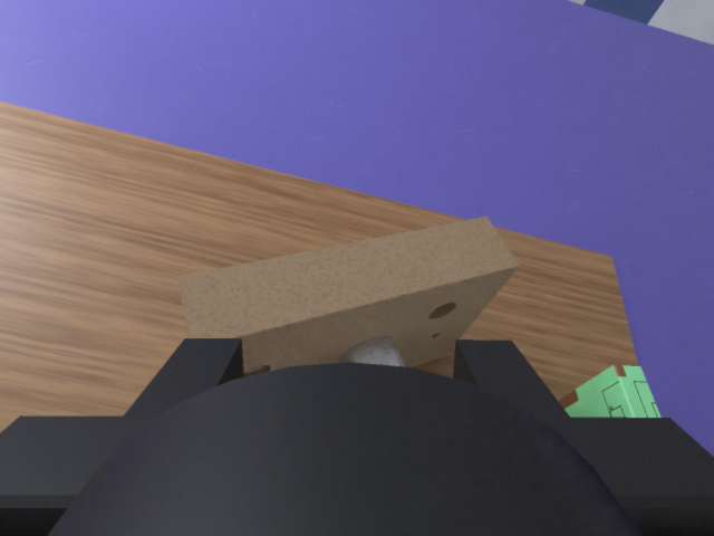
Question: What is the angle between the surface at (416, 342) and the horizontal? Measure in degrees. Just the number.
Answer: 90

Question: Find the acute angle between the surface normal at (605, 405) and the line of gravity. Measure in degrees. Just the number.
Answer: 90

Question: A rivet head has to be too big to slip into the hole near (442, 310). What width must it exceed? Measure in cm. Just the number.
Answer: 1.5

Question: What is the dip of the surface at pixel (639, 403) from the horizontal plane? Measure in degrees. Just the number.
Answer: 0

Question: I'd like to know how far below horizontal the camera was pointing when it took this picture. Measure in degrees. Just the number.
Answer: 53

